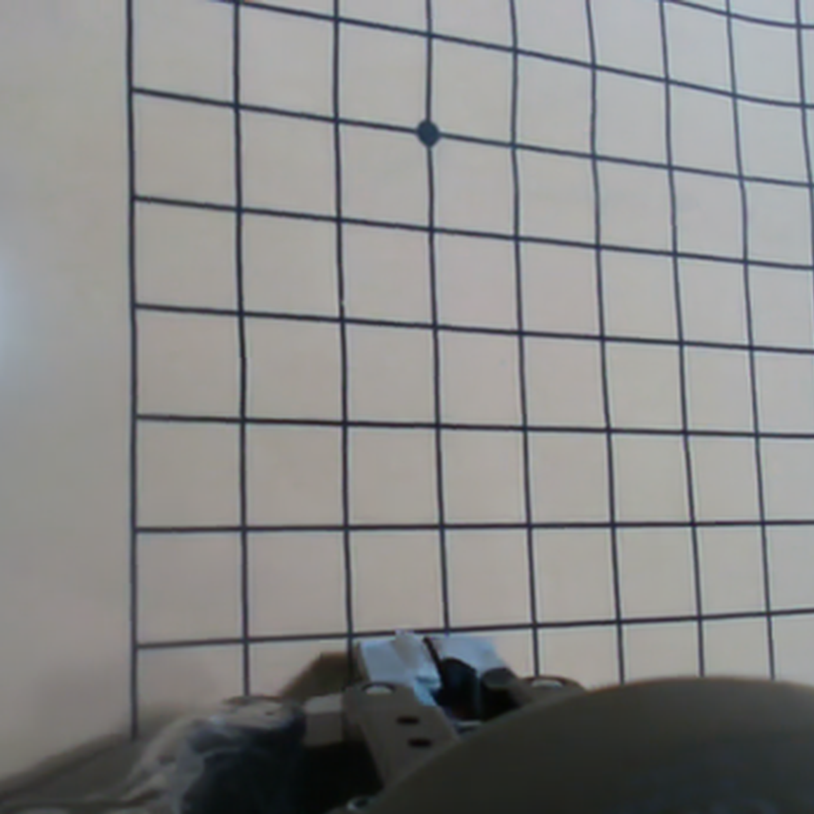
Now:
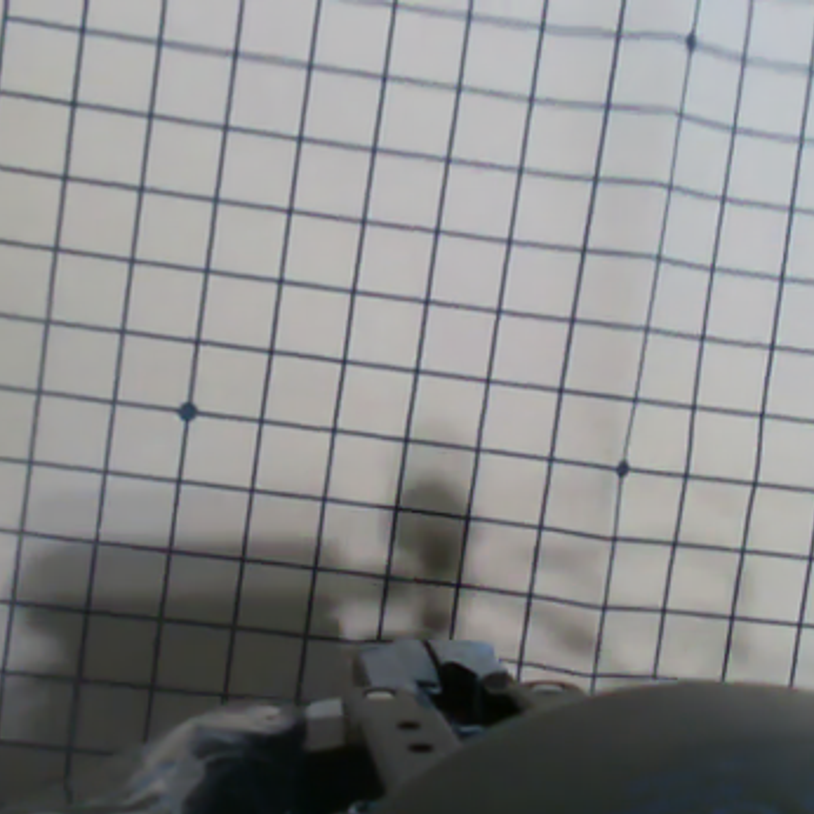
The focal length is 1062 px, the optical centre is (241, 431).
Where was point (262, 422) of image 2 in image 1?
[514, 146]
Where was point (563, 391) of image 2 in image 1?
[803, 107]
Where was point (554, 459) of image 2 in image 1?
[809, 186]
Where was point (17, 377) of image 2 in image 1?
[205, 84]
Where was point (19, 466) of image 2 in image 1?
[225, 215]
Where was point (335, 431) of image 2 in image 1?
[594, 157]
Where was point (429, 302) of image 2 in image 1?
out of view
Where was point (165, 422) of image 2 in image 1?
[402, 147]
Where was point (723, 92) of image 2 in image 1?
out of view
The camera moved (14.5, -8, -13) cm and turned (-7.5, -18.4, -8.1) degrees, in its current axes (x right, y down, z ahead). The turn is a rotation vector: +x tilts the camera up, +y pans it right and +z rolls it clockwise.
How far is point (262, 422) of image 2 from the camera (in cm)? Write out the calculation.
Same point in image 1: (514, 146)
Lens distortion: small
Corrected for the turn = (514, 146) rotated by (7.5, 18.4, 8.1) degrees = (1011, 7)
Shift in x = 1011 - 262 = 749 px
Pixels from centre = 1011 - 241 = 770 px
Depth = (focal length * move right - pixels from centre * move ahead) / shift = (1062 * 14.5 - 770 * (-13)) / 749 = (15399 - (-10010)) / 749 = 25409 / 749 = 33.9 cm
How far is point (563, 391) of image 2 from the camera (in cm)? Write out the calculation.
Same point in image 1: (803, 107)
Lens distortion: small
Corrected for the turn = (803, 107) rotated by (7.5, 18.4, 8.1) degrees = (1480, -34)
Shift in x = 1480 - 563 = 917 px
Pixels from centre = 1480 - 241 = 1239 px
Depth = (focal length * move right - pixels from centre * move ahead) / shift = (1062 * 14.5 - 1239 * (-13)) / 917 = (15399 - (-16107)) / 917 = 31506 / 917 = 34.4 cm
